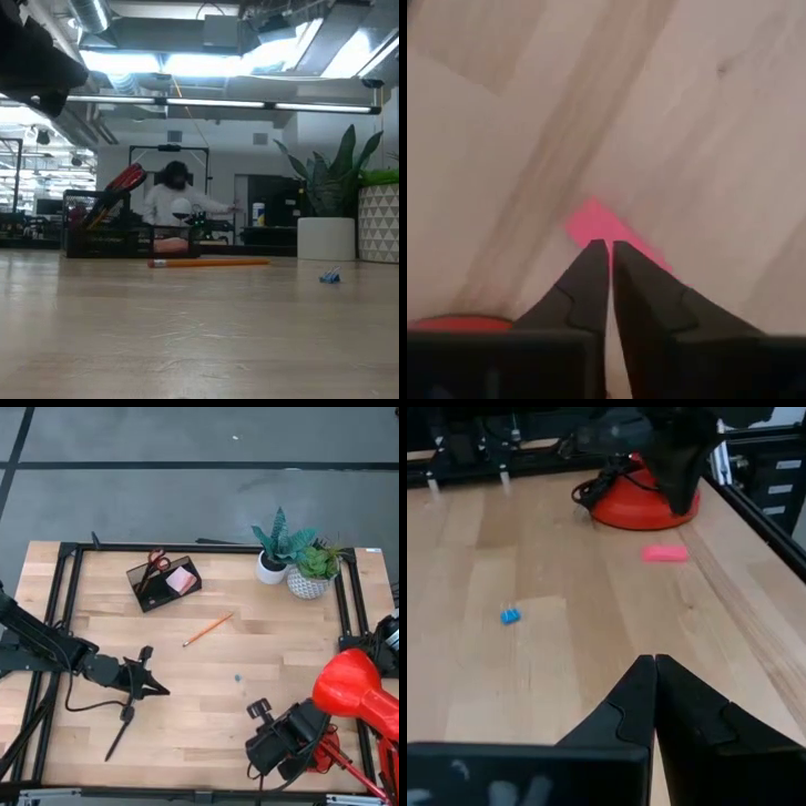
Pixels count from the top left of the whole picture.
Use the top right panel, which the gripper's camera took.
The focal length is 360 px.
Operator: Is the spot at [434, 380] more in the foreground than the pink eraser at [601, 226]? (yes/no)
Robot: Yes
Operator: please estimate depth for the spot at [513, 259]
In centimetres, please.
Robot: Depth: 16.2 centimetres.
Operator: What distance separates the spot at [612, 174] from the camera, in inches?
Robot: Maybe 6.2 inches.
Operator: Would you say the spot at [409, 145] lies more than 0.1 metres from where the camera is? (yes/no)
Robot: Yes
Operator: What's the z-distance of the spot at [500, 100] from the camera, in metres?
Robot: That's 0.149 metres.
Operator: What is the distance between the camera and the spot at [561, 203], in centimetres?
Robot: Looks like 15.9 centimetres.
